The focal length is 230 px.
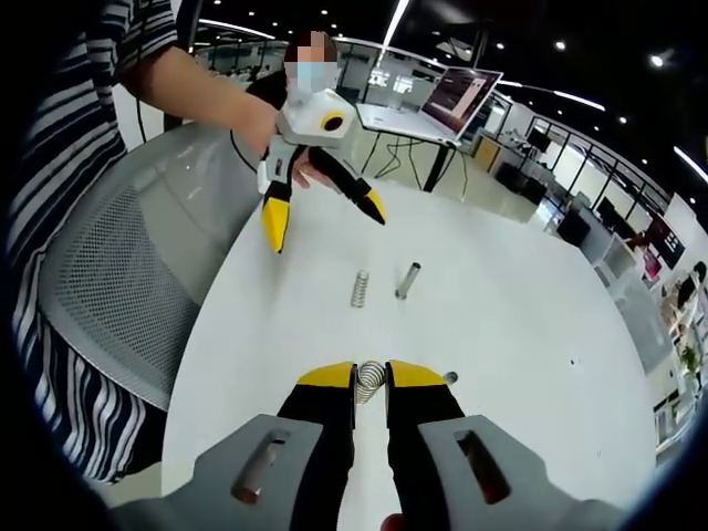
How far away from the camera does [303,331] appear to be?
240 mm

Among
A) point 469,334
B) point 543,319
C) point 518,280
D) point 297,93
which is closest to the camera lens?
point 297,93

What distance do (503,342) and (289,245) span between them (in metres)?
0.345

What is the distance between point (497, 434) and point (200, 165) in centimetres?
41.5

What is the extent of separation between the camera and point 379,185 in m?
0.547

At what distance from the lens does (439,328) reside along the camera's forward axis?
0.925 feet

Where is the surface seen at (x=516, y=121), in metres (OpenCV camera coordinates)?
(3.678, -3.383, 3.936)

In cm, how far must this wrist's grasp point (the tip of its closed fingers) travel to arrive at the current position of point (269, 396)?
12.1

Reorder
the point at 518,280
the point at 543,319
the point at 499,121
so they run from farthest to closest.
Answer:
the point at 499,121
the point at 518,280
the point at 543,319

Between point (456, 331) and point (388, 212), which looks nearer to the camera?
point (456, 331)

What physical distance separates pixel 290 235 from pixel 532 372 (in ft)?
1.393

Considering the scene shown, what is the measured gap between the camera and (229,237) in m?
0.330

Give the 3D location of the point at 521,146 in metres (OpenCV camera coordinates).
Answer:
(3.443, -2.509, 3.740)

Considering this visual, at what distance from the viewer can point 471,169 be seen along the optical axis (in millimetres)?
3988

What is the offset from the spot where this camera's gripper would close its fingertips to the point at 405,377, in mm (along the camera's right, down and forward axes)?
(14, -15, -38)

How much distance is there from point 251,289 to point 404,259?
22.8cm

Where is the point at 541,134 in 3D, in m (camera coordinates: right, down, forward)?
(3.414, -2.443, 2.969)

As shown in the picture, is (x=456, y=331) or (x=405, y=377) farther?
(x=456, y=331)

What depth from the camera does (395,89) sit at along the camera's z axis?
400.6 cm

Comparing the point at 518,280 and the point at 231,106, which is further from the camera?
the point at 518,280

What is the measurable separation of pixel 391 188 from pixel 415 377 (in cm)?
51.9

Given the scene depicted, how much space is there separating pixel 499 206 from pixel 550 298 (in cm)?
321.9

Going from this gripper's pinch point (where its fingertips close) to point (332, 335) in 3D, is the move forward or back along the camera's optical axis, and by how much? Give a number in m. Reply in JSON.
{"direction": "forward", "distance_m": 0.119}

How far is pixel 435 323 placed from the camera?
0.285 meters

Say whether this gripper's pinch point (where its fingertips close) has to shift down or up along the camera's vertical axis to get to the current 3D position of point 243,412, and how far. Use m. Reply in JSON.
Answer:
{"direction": "down", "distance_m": 0.073}

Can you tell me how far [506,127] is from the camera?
4102 millimetres

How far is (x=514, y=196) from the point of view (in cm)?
376.3
